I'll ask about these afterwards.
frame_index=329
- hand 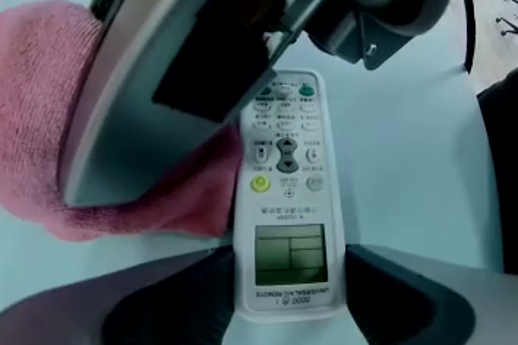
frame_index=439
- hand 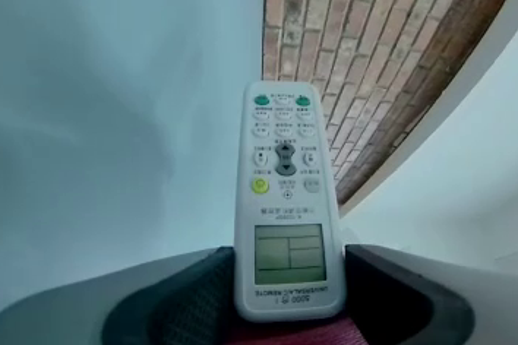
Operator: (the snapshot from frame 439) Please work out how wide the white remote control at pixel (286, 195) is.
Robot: 0.044 meters
